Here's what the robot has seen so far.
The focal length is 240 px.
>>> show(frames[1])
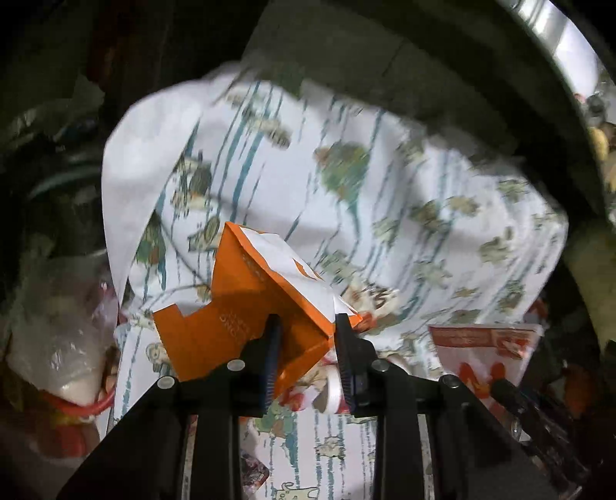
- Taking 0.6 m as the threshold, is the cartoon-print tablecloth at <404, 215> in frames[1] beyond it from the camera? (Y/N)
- N.
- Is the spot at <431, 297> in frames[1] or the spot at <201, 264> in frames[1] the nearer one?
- The spot at <201, 264> in frames[1].
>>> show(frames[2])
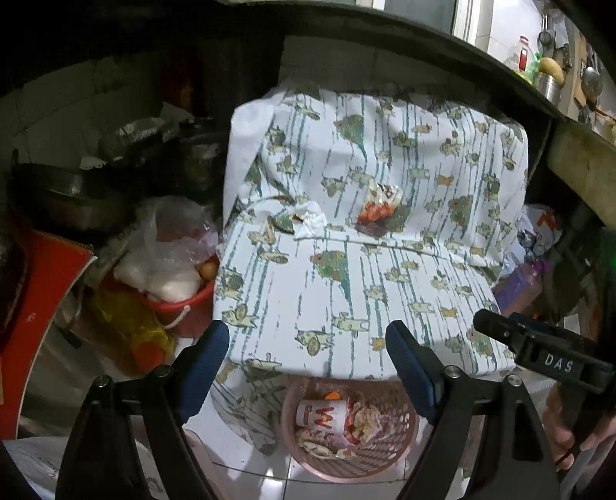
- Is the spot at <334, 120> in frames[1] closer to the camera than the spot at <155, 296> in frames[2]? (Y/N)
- Y.
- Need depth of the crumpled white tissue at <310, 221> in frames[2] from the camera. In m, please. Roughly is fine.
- 0.43 m.
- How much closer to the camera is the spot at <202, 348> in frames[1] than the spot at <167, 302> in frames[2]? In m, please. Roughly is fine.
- 0.27 m.
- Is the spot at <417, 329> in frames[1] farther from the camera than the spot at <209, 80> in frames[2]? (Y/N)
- N.
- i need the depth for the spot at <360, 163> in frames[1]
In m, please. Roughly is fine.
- 0.25 m.
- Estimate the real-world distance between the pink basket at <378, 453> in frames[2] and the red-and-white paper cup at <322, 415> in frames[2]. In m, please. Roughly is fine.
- 0.15 m.
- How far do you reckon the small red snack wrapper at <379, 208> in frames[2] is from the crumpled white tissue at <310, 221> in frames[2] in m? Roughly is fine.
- 0.14 m.
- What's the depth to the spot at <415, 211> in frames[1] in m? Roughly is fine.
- 0.25 m.
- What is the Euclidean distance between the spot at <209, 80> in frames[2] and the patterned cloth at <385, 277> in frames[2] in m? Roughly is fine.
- 0.62 m.
